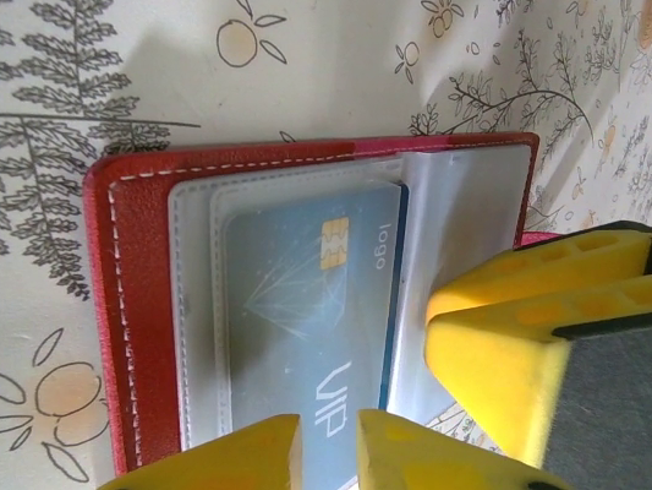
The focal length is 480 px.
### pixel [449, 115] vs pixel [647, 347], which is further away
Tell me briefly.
Of pixel [449, 115] and pixel [647, 347], the one with the larger depth is pixel [449, 115].

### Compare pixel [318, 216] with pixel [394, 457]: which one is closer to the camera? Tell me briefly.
Of pixel [318, 216] and pixel [394, 457], the camera is closer to pixel [394, 457].

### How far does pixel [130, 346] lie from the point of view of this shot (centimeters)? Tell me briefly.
Measured from the camera, pixel [130, 346] is 8 centimeters away.

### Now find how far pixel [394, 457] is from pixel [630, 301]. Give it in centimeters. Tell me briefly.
Pixel [630, 301] and pixel [394, 457] are 7 centimeters apart.

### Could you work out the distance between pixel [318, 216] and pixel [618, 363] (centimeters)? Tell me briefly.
Straight-line distance, pixel [318, 216] to pixel [618, 363]: 7 centimeters.

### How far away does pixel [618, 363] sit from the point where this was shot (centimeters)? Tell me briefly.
From the lens, pixel [618, 363] is about 9 centimeters away.

